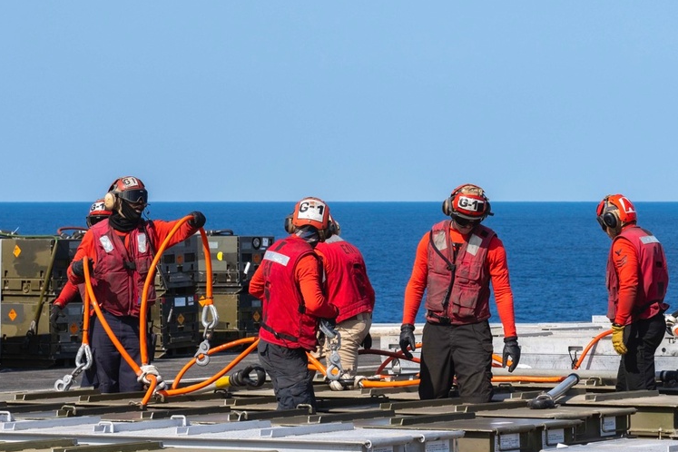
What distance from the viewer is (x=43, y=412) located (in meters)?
13.0

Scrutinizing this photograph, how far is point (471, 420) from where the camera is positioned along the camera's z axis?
1134cm

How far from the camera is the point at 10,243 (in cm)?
2583

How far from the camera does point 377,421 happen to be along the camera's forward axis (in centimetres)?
1142

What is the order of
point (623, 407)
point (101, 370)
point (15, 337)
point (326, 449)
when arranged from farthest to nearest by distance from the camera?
1. point (15, 337)
2. point (101, 370)
3. point (623, 407)
4. point (326, 449)

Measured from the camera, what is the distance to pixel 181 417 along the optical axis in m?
11.6

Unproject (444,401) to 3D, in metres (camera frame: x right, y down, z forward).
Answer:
(0.85, 1.41, 13.23)

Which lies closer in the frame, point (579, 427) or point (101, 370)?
point (579, 427)

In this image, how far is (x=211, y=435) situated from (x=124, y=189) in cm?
500

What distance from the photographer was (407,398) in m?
14.2

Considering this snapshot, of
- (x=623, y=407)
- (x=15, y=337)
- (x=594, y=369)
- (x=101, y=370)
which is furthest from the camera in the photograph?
(x=15, y=337)

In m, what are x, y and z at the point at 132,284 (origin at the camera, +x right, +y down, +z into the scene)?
(-1.90, 0.54, 15.18)

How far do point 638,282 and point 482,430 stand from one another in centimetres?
461

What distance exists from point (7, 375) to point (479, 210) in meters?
12.1

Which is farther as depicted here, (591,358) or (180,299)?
(180,299)

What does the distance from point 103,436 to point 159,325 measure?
1607 cm

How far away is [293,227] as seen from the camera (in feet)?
43.2

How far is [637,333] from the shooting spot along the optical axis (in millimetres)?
14855

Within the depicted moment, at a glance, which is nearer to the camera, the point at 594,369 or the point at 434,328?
the point at 434,328

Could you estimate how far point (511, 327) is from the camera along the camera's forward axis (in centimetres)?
1389

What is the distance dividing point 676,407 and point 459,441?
6.95 feet

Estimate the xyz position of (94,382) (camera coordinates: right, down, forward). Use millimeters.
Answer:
(-2310, 1482, 15607)

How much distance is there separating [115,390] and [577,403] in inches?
182
